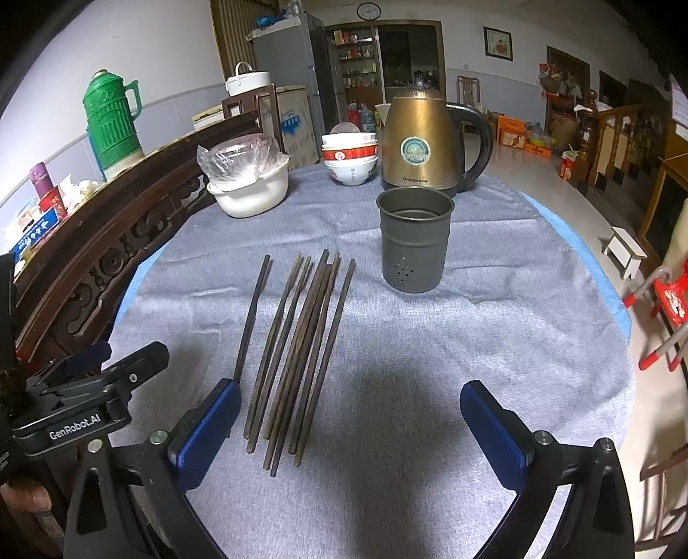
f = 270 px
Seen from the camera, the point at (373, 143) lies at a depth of 18.1 in.
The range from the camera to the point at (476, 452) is 6.8 in.
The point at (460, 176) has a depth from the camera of 16.8 in.
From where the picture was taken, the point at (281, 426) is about 8.2 in away.
